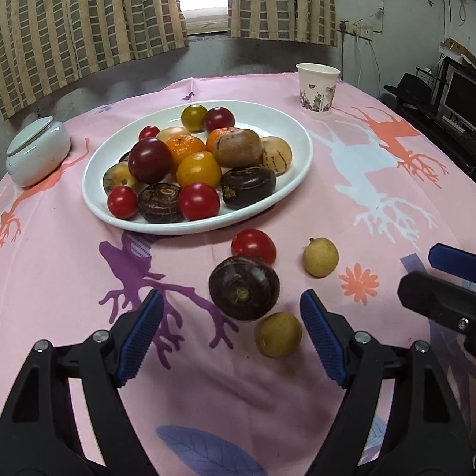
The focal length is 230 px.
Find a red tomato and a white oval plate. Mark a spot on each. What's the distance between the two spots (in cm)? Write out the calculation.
Red tomato: pixel (254, 243), depth ≈ 14.8 cm
White oval plate: pixel (268, 121), depth ≈ 27.1 cm
Gap in the image plane ≈ 15.9 cm
Depth gap = 27.1 - 14.8 = 12.3 cm
Total distance = √(gap in the image plane² + depth gap²) = √(15.9² + 12.3²) = 20.1 cm
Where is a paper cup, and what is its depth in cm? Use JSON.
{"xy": [317, 80], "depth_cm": 26.3}
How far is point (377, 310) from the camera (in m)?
0.13
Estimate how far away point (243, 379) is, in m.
0.11
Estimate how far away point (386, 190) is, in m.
0.20
